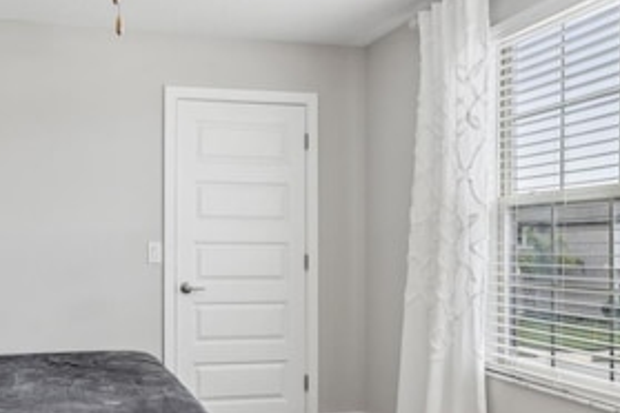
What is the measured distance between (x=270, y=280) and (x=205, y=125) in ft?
3.50

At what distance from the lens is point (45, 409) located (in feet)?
7.02

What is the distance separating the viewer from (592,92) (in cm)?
278

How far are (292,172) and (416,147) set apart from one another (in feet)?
3.00

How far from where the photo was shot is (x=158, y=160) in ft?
12.3

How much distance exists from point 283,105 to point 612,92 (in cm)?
193

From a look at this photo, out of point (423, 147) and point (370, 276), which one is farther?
point (370, 276)

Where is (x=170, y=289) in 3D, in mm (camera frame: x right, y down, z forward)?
(-868, 511, 3730)

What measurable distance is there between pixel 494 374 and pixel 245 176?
1.80m

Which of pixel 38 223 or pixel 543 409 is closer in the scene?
pixel 543 409

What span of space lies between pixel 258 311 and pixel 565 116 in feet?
6.62

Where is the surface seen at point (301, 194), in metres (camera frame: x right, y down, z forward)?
(-0.09, -0.07, 4.13)

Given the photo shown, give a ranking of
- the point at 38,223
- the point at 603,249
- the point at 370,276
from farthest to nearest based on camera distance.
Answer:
the point at 370,276 > the point at 38,223 > the point at 603,249

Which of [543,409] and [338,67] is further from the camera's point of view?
[338,67]

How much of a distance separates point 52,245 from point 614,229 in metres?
2.74

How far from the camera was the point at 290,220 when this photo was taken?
4.08 m

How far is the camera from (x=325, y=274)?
4.18 metres

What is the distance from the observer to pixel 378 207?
415cm

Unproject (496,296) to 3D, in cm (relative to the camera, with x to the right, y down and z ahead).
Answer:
(84, 43, 320)

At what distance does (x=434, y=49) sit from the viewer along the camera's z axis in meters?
3.42

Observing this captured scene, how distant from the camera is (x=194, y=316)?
380 centimetres

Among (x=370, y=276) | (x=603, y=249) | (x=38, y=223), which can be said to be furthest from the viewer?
(x=370, y=276)

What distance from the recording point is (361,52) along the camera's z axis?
14.2 ft
